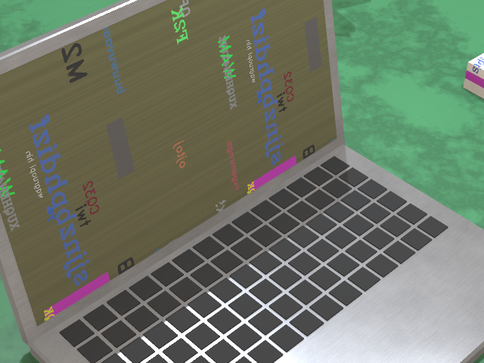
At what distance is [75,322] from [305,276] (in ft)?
0.52

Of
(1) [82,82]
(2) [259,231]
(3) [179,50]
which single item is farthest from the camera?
(2) [259,231]

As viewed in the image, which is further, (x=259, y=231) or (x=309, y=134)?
(x=309, y=134)

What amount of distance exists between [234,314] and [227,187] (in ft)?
0.34

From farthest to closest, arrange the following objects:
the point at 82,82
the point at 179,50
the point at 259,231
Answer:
the point at 259,231 → the point at 179,50 → the point at 82,82

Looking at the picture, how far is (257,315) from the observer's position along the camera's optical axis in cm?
62.4

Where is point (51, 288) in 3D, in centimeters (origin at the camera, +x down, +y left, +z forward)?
(6.8, 12.1, 60.3)

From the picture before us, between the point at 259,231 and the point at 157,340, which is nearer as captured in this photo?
the point at 157,340

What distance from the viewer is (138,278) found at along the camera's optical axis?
0.65 meters

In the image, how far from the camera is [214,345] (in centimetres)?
60.4

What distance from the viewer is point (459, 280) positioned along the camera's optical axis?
0.65 m

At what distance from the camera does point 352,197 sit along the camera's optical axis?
28.12 inches

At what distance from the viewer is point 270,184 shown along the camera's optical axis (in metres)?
0.72

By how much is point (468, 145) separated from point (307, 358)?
274 mm

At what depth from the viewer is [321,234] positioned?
2.244 ft

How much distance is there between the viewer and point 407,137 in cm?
79.1

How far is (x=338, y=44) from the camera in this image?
2.945ft

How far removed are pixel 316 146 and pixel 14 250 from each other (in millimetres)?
265

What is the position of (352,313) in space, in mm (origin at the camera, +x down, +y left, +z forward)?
(87, -73, 628)

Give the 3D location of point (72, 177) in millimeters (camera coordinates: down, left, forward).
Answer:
(-3, 104, 588)

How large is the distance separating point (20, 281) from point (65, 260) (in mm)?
33

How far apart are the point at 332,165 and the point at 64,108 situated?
9.80 inches
